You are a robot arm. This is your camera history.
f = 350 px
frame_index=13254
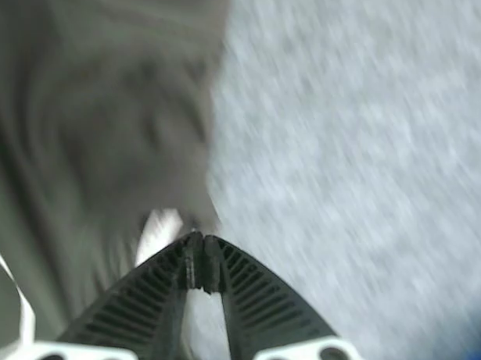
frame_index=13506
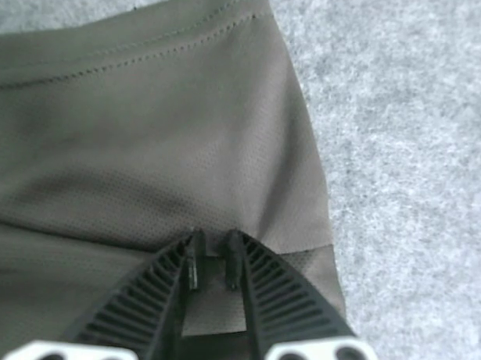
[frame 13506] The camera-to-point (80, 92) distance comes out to 12.1 cm.
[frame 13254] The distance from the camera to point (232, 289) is 10.0 cm.
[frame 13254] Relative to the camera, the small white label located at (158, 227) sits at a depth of 15.8 cm.
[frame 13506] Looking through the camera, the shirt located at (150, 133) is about 12.0 cm away.
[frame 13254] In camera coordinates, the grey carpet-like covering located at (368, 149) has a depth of 17.0 cm.
